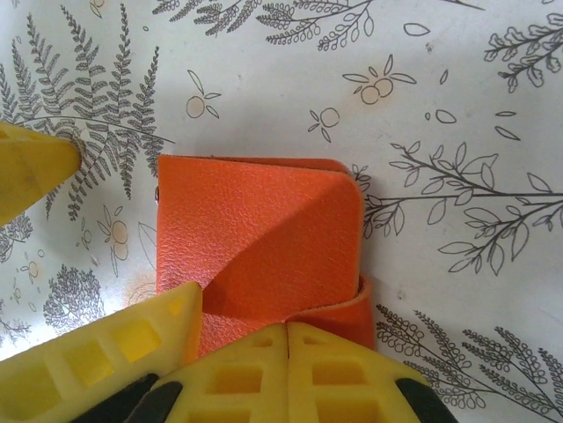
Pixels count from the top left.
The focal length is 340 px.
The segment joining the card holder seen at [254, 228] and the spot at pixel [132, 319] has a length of 1.6 in.
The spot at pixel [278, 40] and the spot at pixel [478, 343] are 4.0 in apart.
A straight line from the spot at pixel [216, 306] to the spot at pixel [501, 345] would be 3.1 in long.
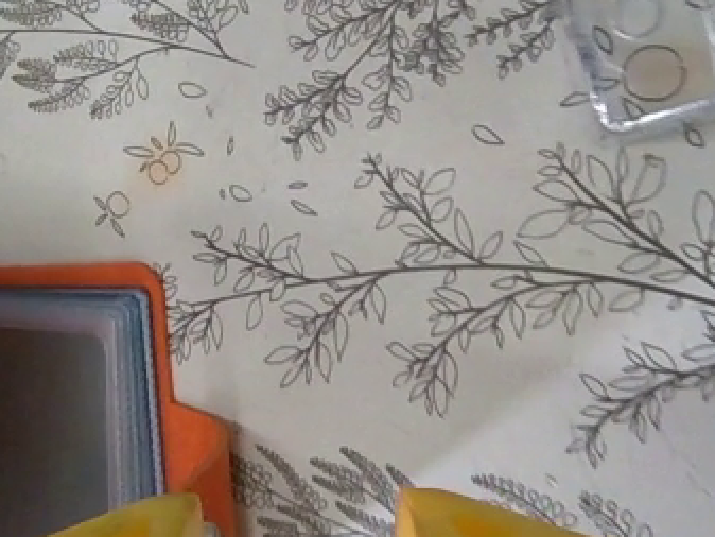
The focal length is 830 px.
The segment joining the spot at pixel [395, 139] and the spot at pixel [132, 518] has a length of 3.4 in.
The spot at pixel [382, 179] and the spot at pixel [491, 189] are 0.8 in apart.
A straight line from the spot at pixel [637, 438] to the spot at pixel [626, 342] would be 0.6 in long.
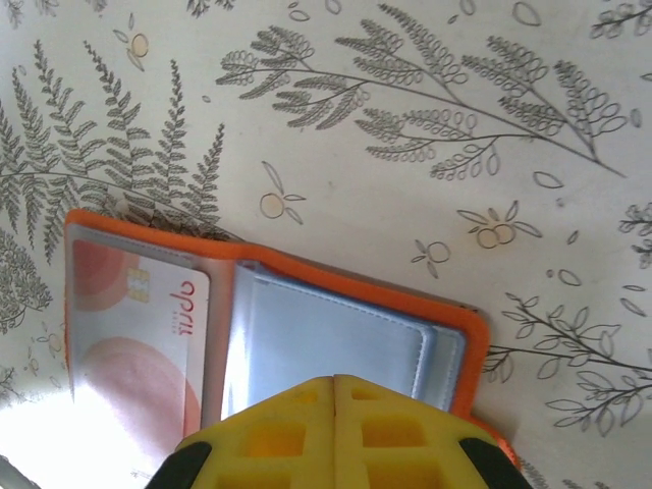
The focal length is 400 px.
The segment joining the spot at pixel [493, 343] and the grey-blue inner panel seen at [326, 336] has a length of 1.8 in.
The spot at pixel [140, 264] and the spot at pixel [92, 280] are 1.0 in apart.
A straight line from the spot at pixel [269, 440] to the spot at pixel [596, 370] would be 3.1 in long.
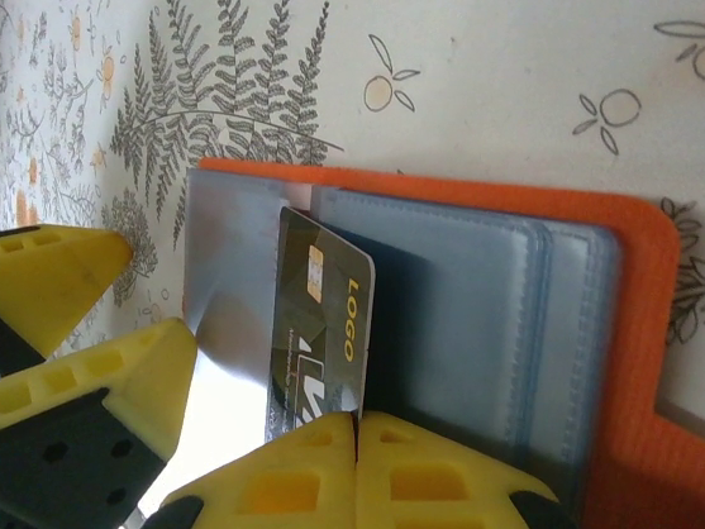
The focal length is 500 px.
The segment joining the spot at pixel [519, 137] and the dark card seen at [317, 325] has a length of 2.2 in.
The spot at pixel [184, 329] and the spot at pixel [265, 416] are 1.6 in apart.
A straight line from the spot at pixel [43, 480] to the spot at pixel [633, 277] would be 5.6 in long.
